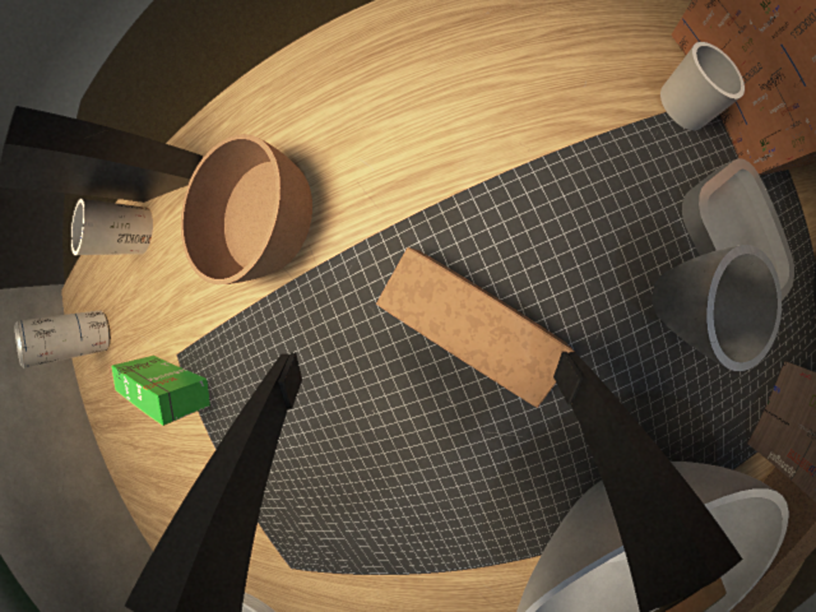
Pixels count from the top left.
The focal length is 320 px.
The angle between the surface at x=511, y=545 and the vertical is 90°.
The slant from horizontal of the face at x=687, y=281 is 84°.
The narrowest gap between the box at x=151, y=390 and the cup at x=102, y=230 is 10 cm.
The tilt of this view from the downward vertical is 17°.
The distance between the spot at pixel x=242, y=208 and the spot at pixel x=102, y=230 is 15 cm.
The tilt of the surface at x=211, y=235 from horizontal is 81°.
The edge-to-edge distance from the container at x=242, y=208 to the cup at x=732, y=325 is 18 cm.
